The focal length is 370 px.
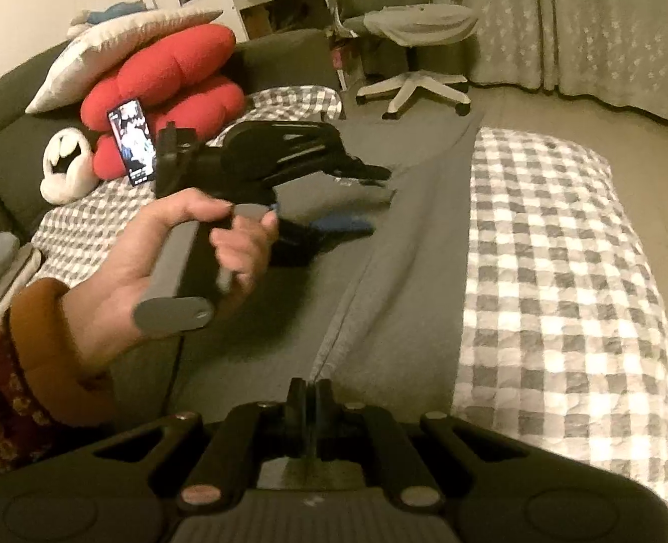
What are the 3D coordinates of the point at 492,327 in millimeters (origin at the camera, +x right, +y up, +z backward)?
(111, -37, -243)

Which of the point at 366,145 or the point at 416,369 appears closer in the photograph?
the point at 416,369

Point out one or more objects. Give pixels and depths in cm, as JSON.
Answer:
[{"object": "white plush toy", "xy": [64, 165], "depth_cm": 64.6}, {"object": "red cushion", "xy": [168, 74], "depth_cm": 55.8}, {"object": "swivel chair", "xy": [413, 54], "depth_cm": 141.2}, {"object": "pale pillow", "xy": [108, 50], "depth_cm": 49.9}, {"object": "checked cover", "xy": [558, 264], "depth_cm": 26.6}]

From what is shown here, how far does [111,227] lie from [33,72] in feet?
2.051

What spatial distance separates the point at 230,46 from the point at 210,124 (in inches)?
7.63

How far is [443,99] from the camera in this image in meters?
1.517

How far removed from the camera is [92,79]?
0.546 metres

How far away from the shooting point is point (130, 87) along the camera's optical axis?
53.3 cm

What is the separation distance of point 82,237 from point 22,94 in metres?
0.520

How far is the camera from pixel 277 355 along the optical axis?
10.24 inches

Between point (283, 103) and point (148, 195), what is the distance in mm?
374

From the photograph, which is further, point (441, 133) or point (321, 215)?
point (441, 133)

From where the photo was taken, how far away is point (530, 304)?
24.7 cm

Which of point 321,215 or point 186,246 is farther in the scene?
point 321,215

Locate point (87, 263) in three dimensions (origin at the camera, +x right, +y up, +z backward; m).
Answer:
(-0.362, 0.017, -0.466)

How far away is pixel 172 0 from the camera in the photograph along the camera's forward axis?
3.420ft

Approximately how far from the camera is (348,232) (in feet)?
1.105

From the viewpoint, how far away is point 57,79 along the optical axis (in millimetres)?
526
